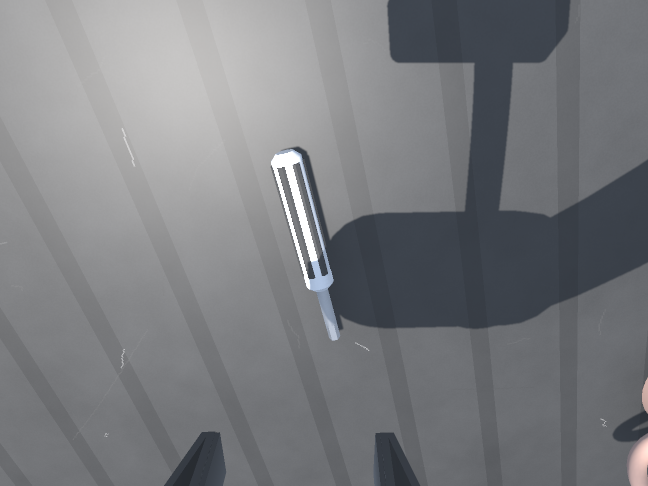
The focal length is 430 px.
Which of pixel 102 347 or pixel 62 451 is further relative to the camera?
pixel 62 451

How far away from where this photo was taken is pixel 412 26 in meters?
0.185

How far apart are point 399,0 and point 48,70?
0.152 m

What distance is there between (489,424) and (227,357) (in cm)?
17.3

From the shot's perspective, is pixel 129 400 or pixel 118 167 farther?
pixel 129 400

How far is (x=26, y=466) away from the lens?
0.927ft

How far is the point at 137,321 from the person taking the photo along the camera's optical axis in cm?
24.0

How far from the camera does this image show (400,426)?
27.7 centimetres

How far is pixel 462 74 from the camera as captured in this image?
0.632 feet

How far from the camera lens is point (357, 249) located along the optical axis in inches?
8.89

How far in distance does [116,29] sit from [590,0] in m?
0.199

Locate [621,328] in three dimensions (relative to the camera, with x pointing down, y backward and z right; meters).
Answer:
(0.050, -0.250, 0.174)

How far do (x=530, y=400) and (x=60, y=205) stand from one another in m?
0.290

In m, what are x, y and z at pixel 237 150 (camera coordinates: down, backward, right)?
(-0.043, -0.204, -0.040)

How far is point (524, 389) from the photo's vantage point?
267mm

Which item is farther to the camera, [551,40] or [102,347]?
[102,347]

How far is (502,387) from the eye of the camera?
0.266m
